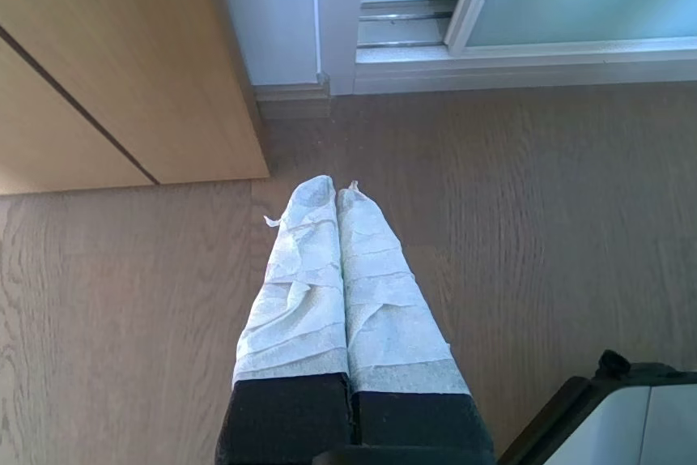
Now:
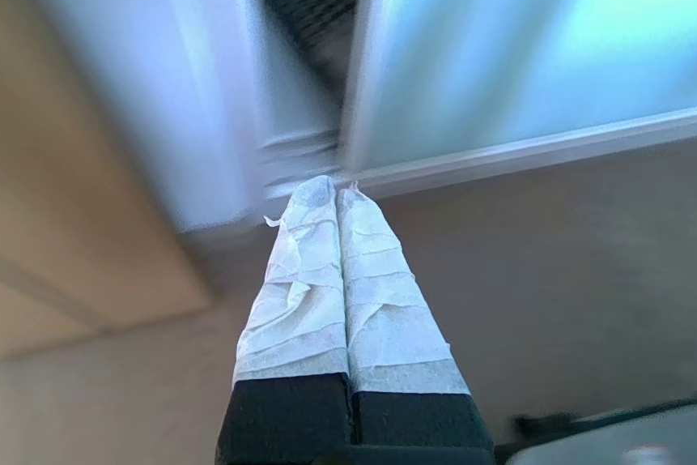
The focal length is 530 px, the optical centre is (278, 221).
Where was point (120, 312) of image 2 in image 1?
[168, 161]
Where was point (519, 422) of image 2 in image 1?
[609, 360]
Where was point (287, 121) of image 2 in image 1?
out of view
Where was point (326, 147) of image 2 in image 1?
[438, 13]
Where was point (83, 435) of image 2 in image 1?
[116, 287]
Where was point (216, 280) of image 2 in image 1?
[278, 151]
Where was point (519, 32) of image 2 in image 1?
out of view
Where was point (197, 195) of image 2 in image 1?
[274, 39]
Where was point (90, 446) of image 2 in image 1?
[121, 299]
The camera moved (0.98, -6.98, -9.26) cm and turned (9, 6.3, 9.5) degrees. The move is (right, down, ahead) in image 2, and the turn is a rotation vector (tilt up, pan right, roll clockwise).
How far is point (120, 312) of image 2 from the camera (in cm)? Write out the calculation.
Same point in image 1: (168, 161)
Lens distortion: small
Without the rotation = (168, 161) rotated by (-9, -6.3, -9.5) degrees = (104, 268)
Parallax in y = 268 - 312 = -44 px
Pixels from centre = 268 - 221 = 47 px
Depth = (focal length × move down - pixels from centre × move ahead) / parallax = (530 × (-6.98) - 47 × (-9.26)) / (-44) = (-3699.4 - (-435.22)) / (-44) = -3264.18 / (-44) = 74.2 cm
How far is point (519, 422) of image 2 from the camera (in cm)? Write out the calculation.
Same point in image 1: (609, 360)
Lens distortion: small
Without the rotation = (609, 360) rotated by (-9, -6.3, -9.5) degrees = (570, 389)
Parallax in x = 570 - 519 = 51 px
Pixels from centre = 570 - 278 = 292 px
Depth = (focal length × move right - pixels from centre × move ahead) / parallax = (530 × 0.98 - 292 × (-9.26)) / 51 = (519.4 - (-2703.92)) / 51 = 3223.32 / 51 = 63.2 cm
